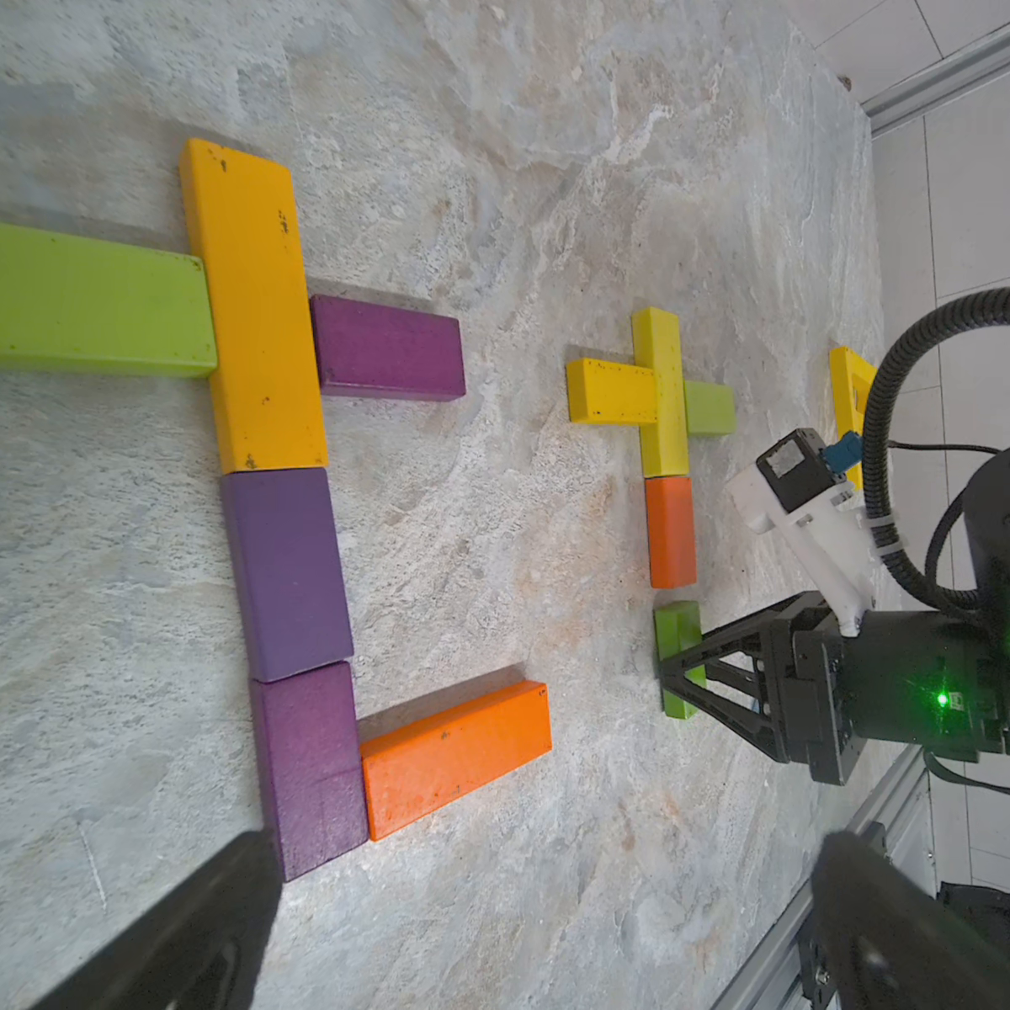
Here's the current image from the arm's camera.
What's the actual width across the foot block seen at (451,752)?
3.2 cm.
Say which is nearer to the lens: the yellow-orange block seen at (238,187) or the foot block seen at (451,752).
The yellow-orange block.
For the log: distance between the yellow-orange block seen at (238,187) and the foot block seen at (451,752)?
18.8 cm.
